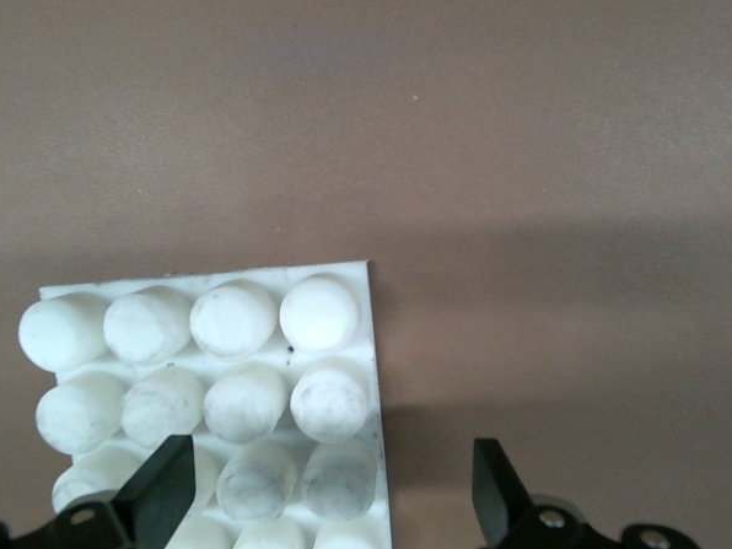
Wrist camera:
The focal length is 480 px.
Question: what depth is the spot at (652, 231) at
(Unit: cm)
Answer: Somewhere near 16.7 cm.

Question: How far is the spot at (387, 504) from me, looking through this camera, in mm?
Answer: Looks like 185 mm.

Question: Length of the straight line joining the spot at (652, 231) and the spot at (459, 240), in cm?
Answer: My estimate is 6.8 cm.

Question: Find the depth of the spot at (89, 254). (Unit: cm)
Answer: The spot at (89, 254) sits about 18.5 cm away.

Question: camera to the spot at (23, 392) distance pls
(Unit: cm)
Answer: Around 19.5 cm.

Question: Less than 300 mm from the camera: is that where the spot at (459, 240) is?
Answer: Yes

